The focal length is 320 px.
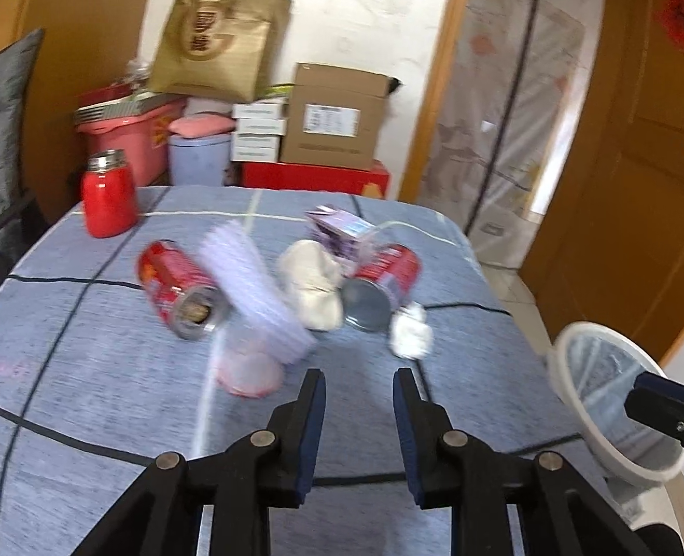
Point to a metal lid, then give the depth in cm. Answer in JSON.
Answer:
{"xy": [107, 161], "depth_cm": 30.0}

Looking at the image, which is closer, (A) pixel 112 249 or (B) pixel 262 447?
(B) pixel 262 447

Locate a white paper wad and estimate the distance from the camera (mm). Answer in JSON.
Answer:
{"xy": [409, 331], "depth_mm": 240}

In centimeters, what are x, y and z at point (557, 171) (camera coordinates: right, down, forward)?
(104.2, -54.2, 124.3)

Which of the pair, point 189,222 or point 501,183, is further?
point 501,183

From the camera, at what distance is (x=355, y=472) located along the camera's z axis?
0.163m

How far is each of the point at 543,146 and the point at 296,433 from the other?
1.582 meters

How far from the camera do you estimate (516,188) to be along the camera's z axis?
130.3 cm

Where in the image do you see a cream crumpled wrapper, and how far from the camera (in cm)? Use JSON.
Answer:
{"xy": [311, 285], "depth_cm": 25.0}

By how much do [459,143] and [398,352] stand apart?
4.014ft

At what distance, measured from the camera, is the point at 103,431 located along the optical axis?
14.6 centimetres

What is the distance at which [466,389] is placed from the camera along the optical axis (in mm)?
226

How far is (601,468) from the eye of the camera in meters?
0.172

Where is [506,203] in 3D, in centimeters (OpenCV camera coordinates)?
(77.9, -36.5, 134.9)

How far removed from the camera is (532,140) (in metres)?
1.160

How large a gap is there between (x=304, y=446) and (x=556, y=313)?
54.62 inches

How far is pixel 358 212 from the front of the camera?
0.472 m

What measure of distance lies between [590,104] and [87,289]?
1.741 m

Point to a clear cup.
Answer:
(249, 367)

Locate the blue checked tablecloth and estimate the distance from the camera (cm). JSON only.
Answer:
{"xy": [107, 399], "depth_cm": 16.5}

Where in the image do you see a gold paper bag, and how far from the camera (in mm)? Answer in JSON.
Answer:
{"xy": [221, 36], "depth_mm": 531}

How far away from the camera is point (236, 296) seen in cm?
21.5
